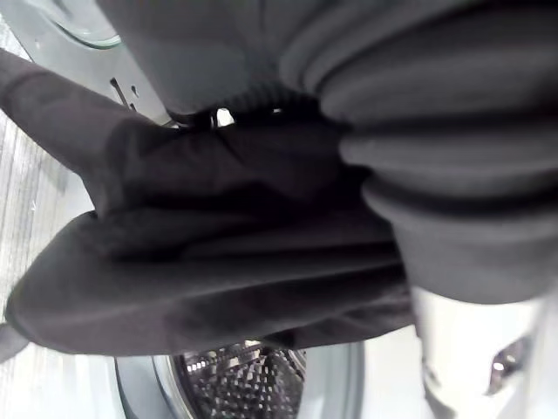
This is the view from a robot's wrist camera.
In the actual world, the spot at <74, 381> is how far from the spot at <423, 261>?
0.461 meters.

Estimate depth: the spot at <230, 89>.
0.069 meters.

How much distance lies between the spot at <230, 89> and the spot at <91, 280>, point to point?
0.091 meters.

